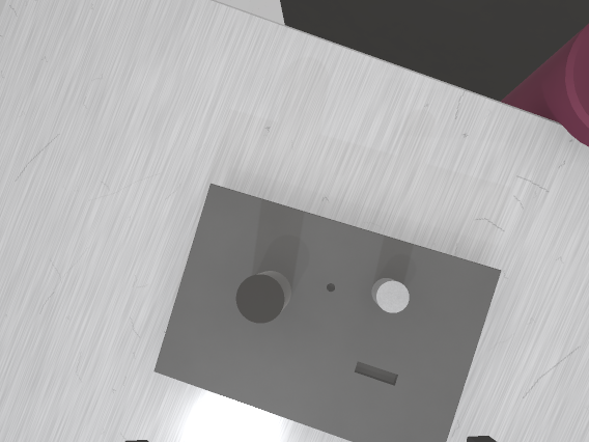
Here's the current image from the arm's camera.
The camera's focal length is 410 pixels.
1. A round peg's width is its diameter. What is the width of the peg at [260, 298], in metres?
0.03 m
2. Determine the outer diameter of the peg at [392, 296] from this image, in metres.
0.02 m
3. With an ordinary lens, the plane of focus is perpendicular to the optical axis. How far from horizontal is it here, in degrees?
7 deg
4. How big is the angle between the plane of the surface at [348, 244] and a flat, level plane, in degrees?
0 deg
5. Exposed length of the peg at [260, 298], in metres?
0.04 m
